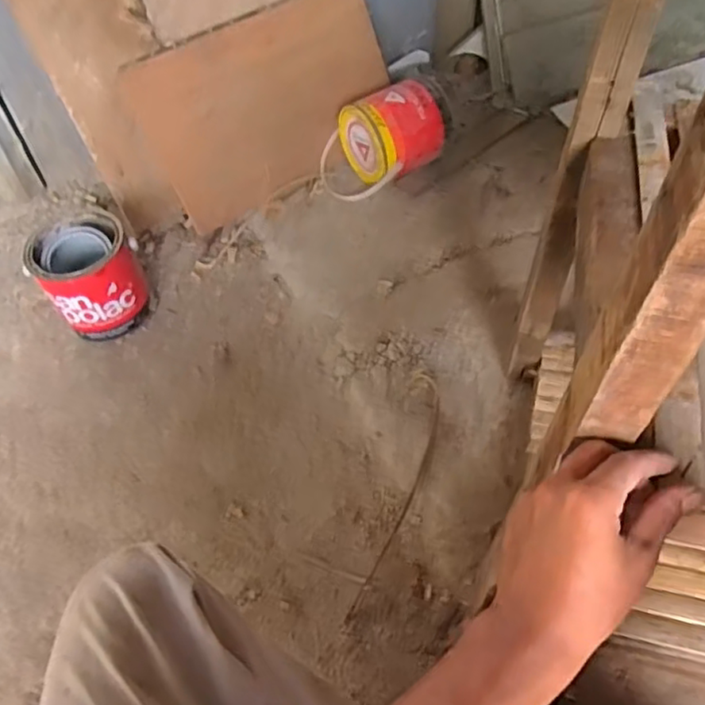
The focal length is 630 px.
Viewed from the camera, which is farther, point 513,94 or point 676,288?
point 513,94

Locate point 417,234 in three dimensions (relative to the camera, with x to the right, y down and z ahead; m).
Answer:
(0.115, -0.208, 1.116)

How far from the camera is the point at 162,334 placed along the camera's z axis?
3.474ft

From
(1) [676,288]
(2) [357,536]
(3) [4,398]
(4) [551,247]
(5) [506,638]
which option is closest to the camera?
(1) [676,288]

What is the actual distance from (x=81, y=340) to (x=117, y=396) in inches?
5.44

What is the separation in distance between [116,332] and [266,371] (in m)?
0.264

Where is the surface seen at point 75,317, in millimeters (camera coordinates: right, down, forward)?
(-436, -56, 1001)

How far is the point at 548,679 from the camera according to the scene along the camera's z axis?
0.326m

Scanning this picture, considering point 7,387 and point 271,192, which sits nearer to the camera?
point 7,387

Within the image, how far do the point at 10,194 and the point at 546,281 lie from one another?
1.071m

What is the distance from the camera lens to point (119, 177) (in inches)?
43.39

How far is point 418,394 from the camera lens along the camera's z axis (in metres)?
0.928

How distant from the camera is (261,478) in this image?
0.897 meters

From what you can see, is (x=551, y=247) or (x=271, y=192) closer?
(x=551, y=247)

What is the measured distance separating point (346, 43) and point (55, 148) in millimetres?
600

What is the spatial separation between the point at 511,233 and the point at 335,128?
390mm

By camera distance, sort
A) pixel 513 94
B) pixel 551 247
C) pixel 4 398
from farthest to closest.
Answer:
pixel 513 94 > pixel 4 398 > pixel 551 247

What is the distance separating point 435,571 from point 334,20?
0.948 meters

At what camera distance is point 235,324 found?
1.065 metres

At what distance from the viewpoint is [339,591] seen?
2.616ft

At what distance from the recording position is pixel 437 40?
1.312 meters

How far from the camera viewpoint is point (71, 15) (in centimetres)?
93.5

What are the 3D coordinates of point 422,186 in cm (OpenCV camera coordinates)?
(13.2, -31.1, 118.8)
